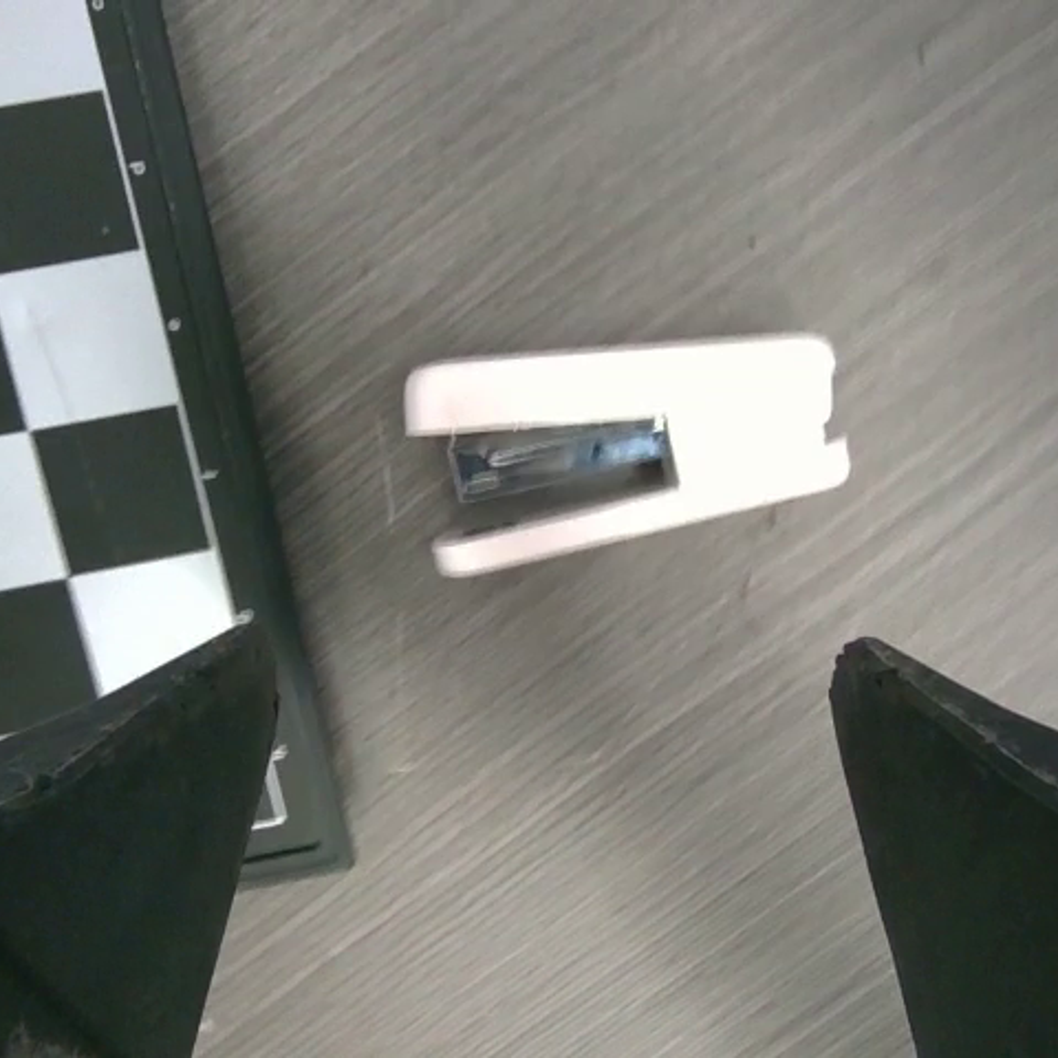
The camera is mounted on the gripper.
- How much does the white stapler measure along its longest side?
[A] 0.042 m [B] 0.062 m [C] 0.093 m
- C
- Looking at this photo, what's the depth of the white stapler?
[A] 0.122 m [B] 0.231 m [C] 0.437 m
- B
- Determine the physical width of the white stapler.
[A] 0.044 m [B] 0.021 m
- A
